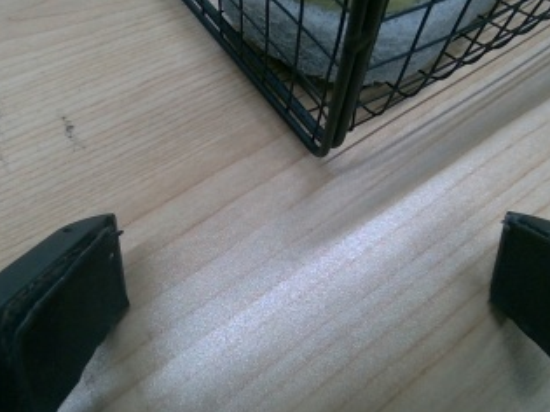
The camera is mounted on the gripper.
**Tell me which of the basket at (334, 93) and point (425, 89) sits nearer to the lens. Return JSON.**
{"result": "basket at (334, 93)"}

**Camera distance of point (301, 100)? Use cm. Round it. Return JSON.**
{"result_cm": 13}

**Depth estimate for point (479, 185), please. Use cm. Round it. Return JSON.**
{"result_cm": 11}

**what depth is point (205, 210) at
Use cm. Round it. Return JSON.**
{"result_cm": 11}

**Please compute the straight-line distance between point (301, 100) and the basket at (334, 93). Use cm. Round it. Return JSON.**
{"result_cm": 4}

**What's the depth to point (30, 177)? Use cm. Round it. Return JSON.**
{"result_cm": 11}

